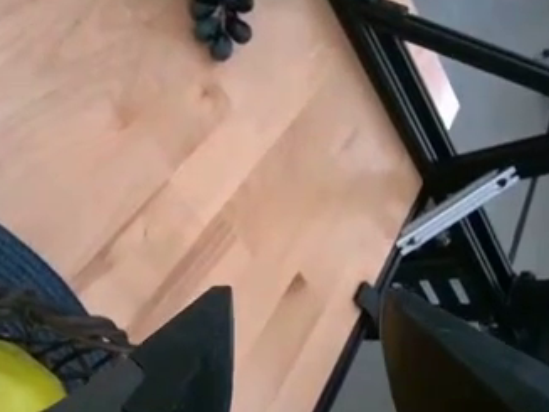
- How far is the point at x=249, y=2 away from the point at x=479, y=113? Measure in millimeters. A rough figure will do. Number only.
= 2985
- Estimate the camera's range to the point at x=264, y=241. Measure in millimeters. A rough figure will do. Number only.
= 449
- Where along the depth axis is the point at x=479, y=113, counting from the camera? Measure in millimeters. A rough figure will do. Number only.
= 3147
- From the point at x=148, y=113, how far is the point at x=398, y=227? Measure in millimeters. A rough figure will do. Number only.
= 332
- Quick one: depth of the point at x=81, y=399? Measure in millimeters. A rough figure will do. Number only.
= 63
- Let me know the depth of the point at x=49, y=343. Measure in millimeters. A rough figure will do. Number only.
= 210
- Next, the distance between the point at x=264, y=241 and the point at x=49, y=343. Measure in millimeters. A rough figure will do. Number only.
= 253
